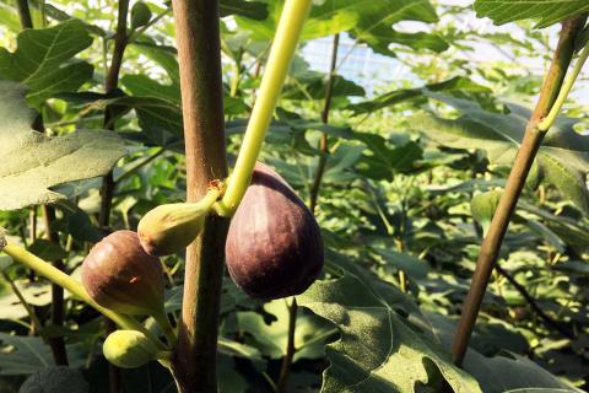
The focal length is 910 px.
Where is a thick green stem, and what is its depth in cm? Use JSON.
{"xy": [513, 188], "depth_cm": 69.4}
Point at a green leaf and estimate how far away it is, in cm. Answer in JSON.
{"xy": [417, 93], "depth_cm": 107.4}
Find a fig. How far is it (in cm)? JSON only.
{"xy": [273, 240], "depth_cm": 50.2}
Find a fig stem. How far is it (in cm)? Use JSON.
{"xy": [166, 328], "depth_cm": 54.2}
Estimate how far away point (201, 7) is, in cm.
48.3
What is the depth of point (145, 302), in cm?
53.7
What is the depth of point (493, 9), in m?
0.636
